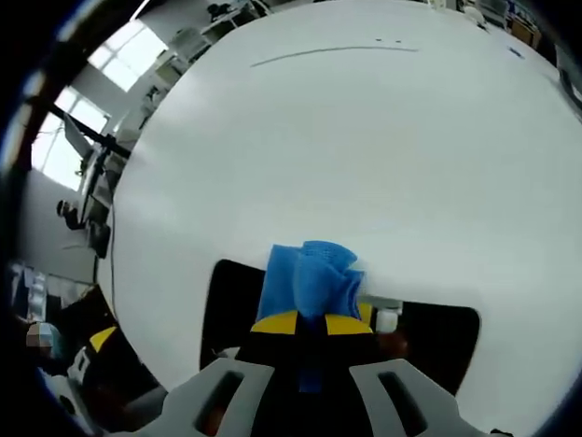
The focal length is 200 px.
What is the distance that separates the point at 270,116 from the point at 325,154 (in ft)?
0.320

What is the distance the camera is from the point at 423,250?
0.378 ft

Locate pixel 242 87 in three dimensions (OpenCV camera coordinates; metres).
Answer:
(-0.083, -0.220, 0.270)

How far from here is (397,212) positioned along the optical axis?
130 millimetres

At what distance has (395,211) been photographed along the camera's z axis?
13.1 centimetres

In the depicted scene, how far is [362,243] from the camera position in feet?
0.442

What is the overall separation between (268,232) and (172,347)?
202 mm

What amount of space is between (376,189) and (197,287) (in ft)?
0.640

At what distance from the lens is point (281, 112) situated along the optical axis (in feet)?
0.685

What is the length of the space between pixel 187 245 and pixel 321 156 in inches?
6.87

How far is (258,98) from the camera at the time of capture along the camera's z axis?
0.779 feet

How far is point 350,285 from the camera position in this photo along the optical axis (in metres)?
0.108

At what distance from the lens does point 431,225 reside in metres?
0.117

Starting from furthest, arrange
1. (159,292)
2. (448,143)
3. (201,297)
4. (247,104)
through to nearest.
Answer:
(247,104) > (159,292) > (201,297) > (448,143)

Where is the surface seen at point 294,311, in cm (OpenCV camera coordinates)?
(0.1, 5.2, 10.1)

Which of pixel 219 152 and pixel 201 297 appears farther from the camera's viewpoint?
pixel 219 152

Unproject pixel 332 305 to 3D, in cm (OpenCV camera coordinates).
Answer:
(2.3, 5.0, 10.3)

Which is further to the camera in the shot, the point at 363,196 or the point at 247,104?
the point at 247,104

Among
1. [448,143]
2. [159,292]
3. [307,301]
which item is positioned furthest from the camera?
[159,292]

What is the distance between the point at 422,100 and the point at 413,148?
7.5 cm

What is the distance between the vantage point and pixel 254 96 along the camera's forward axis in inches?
9.61

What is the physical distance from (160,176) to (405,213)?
0.357m

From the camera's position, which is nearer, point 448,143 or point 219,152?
point 448,143
